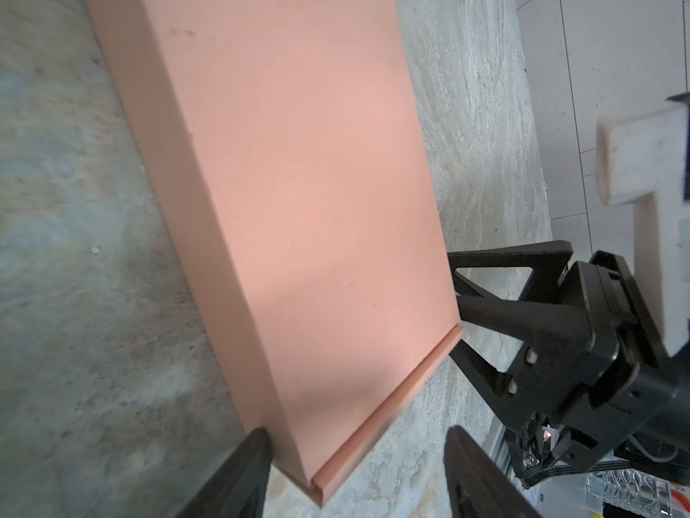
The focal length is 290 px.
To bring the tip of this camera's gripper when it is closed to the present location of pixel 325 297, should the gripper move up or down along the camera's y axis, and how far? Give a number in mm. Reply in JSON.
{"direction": "up", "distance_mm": 44}

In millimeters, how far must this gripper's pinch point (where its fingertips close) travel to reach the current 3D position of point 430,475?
137

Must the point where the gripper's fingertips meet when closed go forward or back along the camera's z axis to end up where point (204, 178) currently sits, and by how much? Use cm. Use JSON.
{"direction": "back", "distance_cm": 1.8}

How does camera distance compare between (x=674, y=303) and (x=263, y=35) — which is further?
(x=674, y=303)

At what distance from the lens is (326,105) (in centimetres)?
10.2

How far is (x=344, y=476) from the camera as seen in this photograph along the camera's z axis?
88 millimetres

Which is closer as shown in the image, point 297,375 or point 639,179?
point 297,375

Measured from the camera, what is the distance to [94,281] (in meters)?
0.085

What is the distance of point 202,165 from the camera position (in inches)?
2.87

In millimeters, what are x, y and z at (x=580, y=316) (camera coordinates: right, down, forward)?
(100, 23, 117)

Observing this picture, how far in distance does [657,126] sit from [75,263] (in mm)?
187

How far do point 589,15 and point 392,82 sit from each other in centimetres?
53.7

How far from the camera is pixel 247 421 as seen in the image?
0.100 m

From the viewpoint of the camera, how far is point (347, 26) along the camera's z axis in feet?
0.368

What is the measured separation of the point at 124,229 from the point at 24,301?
28mm

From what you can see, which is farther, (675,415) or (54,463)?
(675,415)

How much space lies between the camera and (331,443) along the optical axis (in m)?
0.088

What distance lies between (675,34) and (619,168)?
20.25 inches

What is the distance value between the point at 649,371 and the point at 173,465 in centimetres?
16.8

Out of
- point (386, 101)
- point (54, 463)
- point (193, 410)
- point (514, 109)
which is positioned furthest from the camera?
point (514, 109)

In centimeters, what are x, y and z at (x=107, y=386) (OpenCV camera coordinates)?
(-6.8, 3.4, 8.4)

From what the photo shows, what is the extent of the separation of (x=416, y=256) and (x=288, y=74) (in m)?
0.079

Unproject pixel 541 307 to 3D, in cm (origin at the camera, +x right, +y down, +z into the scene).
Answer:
(9.0, 2.1, 12.7)

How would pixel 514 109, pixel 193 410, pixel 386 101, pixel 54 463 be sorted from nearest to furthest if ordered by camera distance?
pixel 54 463, pixel 193 410, pixel 386 101, pixel 514 109

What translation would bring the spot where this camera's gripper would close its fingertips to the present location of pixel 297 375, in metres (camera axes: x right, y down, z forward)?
(-0.017, -0.024, -0.008)

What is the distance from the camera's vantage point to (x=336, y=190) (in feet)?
0.330

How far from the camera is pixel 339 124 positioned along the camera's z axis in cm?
10.5
